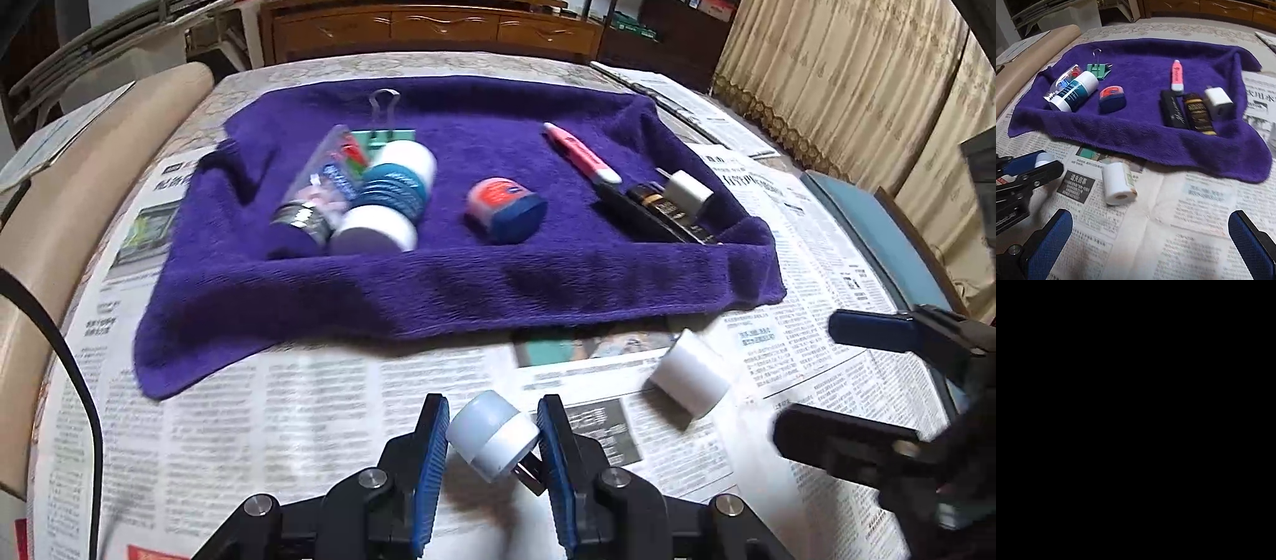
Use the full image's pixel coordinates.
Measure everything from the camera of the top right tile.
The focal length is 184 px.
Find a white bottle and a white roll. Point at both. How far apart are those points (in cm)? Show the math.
White bottle: pixel (1075, 90), depth ≈ 22.7 cm
White roll: pixel (1116, 183), depth ≈ 15.5 cm
Gap across the image ≈ 13.8 cm
Depth gap = 22.7 − 15.5 = 7.2 cm
Straight-line distance = √(gap across the image² + depth gap²) = √(13.8² + 7.2²) = 15.6 cm
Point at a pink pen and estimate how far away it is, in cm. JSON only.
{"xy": [1177, 75], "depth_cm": 24.0}
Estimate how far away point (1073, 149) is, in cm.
21.5
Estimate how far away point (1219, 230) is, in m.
0.15
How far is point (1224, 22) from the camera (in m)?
1.40
